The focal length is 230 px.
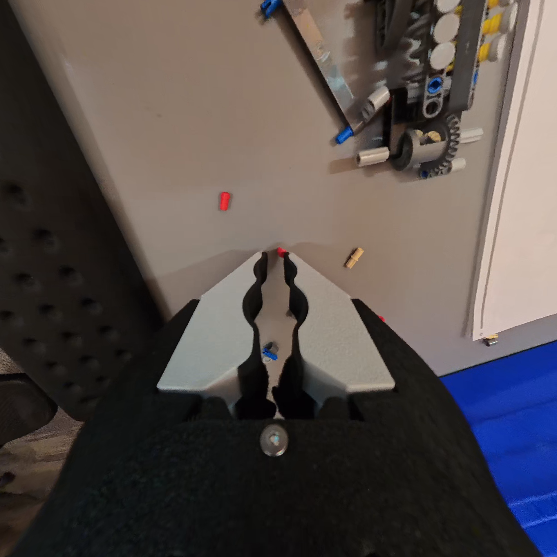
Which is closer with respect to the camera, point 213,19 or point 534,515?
point 213,19

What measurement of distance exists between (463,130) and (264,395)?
238 millimetres

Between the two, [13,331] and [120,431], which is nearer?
[120,431]

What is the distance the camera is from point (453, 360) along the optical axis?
240 mm

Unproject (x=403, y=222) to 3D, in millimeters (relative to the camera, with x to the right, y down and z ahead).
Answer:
(88, -39, 164)

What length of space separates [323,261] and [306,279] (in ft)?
0.22

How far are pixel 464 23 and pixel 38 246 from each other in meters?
0.22

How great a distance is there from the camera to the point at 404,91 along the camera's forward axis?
0.11 meters

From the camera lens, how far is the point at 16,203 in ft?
0.37

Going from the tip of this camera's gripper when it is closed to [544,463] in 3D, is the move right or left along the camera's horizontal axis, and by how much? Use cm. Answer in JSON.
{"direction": "right", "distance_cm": 19.0}

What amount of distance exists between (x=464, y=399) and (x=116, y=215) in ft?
1.06

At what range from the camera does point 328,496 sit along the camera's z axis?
4.2cm

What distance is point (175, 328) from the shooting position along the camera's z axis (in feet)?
0.27

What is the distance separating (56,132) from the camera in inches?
4.33

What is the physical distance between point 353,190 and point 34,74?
0.540 ft

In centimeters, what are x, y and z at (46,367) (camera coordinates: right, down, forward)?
(-15.8, 6.1, 15.9)

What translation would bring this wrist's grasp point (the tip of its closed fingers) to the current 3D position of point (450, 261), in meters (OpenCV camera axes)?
(0.136, 0.002, 0.032)

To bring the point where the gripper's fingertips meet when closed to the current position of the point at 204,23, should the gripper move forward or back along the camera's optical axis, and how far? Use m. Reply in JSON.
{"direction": "back", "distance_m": 0.045}

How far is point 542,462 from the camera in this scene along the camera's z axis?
16.7 cm

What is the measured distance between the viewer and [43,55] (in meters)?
0.10

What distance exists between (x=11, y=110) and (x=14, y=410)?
0.28 metres

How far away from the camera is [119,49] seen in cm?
10.7

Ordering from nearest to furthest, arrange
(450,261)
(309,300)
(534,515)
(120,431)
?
(120,431) → (309,300) → (450,261) → (534,515)

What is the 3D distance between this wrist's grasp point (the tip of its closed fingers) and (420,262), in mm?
115

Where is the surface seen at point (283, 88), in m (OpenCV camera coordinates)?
(0.003, -0.099, 0.122)

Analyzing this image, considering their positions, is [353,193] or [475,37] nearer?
[475,37]

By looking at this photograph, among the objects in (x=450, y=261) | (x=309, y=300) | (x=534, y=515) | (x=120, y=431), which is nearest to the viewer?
(x=120, y=431)
